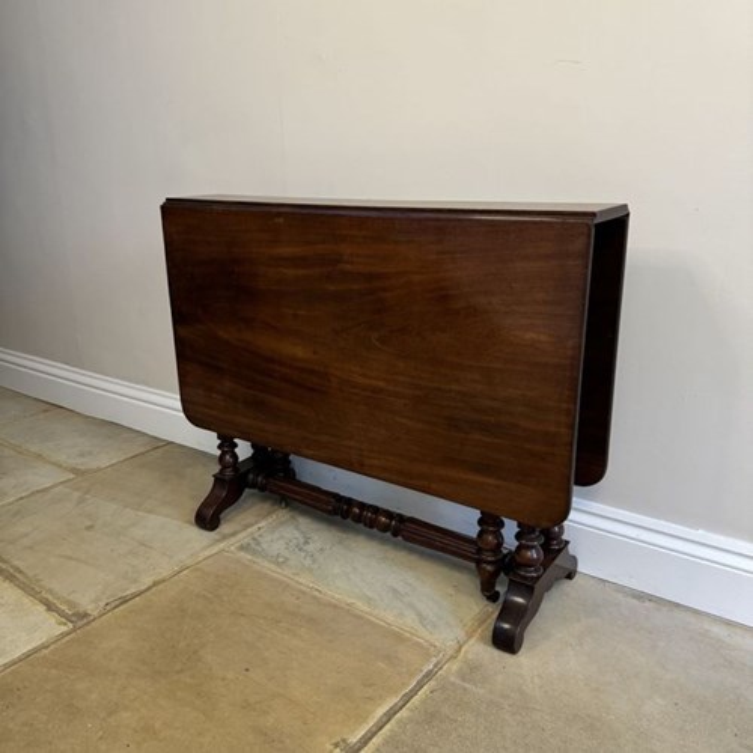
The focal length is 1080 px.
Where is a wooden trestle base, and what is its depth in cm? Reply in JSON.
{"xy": [478, 550], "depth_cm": 205.8}
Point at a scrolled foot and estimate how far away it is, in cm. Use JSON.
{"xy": [530, 585], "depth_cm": 197.4}
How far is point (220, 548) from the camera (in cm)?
227.6
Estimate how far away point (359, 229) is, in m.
1.90
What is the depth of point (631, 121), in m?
1.92
